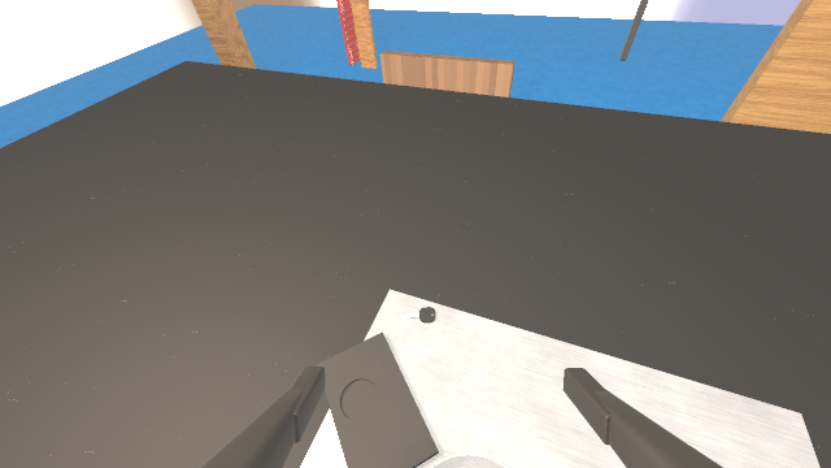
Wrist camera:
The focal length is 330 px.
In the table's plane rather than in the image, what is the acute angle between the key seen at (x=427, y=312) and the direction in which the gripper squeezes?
1°
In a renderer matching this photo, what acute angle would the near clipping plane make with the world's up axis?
47°
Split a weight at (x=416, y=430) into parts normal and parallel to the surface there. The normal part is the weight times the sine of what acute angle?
90°
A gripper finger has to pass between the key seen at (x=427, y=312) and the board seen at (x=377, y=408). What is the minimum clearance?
1.3 inches
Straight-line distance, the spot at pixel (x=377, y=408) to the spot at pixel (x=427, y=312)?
5.6 inches
